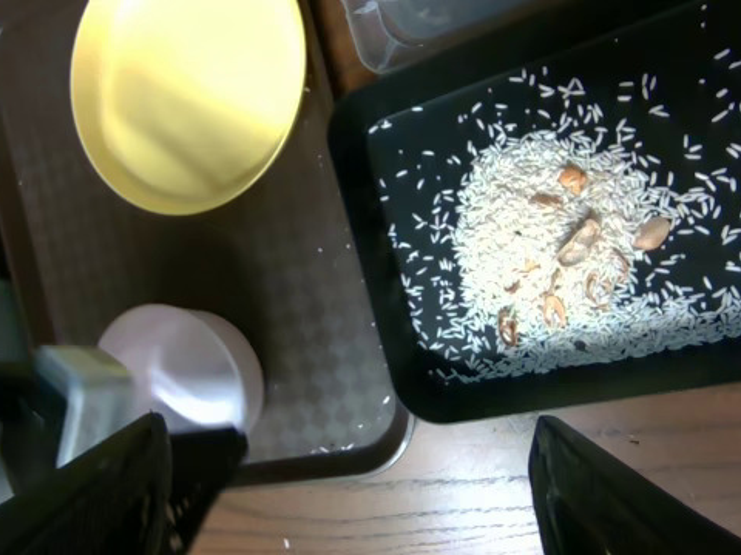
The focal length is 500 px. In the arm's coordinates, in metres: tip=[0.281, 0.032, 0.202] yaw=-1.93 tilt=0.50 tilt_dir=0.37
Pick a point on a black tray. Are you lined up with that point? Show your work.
Black tray: pixel (635, 25)
Where the gripper would land: (470, 314)
Offset right in the image ≈ 0.079 m
Offset up in the image ≈ 0.153 m
Image right, in the arm's axes = (cos(yaw), sin(yaw)) = (cos(-1.93), sin(-1.93)) = (-0.352, -0.936)
Image up, in the arm's axes = (-sin(yaw), cos(yaw)) = (0.936, -0.352)
Move = offset right · image right + offset up · image up = 0.079 · (-0.352, -0.936) + 0.153 · (0.936, -0.352) = (0.115, -0.128) m
Goal = tip + move = (0.281, 0.032) + (0.115, -0.128) = (0.396, -0.096) m
Length of the move = √(0.115² + (-0.128)²) = 0.172 m
Lined up (within 0.02 m)? 0.172 ≥ 0.02, so no
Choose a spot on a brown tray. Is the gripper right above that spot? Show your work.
Brown tray: pixel (253, 262)
Where the gripper would land: (470, 314)
Offset right in the image ≈ -0.143 m
Offset up in the image ≈ 0.028 m
Image right, in the arm's axes = (cos(yaw), sin(yaw)) = (cos(-1.93), sin(-1.93)) = (-0.352, -0.936)
Image up, in the arm's axes = (-sin(yaw), cos(yaw)) = (0.936, -0.352)
Move = offset right · image right + offset up · image up = -0.143 · (-0.352, -0.936) + 0.028 · (0.936, -0.352) = (0.077, 0.124) m
Goal = tip + move = (0.281, 0.032) + (0.077, 0.124) = (0.358, 0.156) m
Length of the move = √(0.077² + 0.124²) = 0.146 m
Lined up (within 0.02 m)? 0.146 ≥ 0.02, so no
